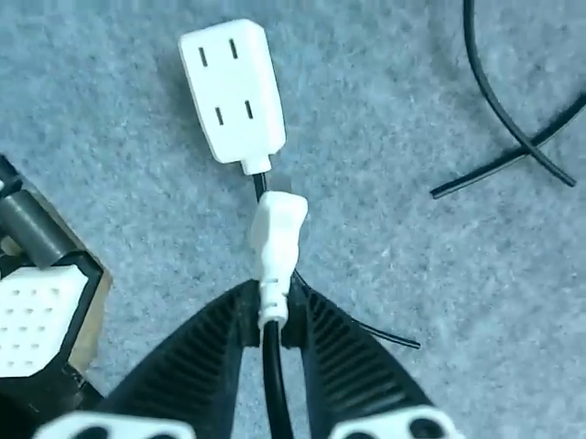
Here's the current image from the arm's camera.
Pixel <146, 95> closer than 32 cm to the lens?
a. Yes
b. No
a. Yes

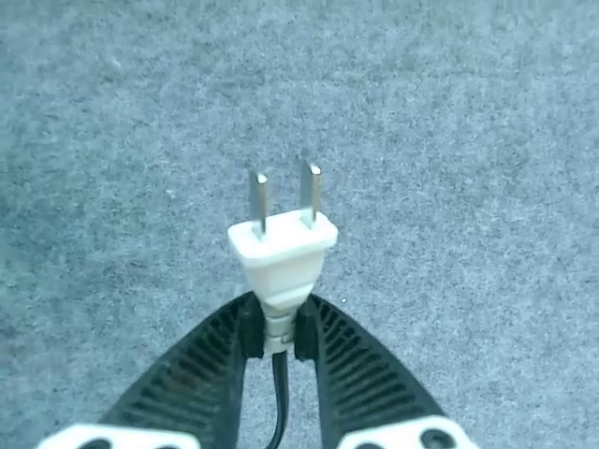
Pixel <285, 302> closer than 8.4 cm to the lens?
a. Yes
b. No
b. No

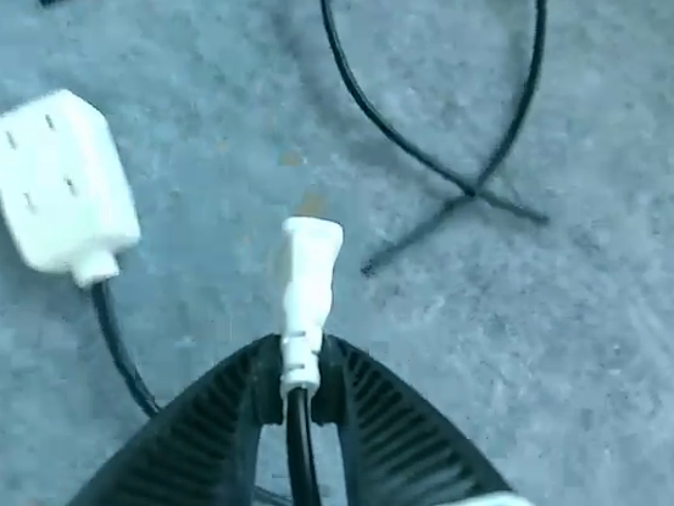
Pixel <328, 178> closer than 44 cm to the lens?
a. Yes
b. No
a. Yes

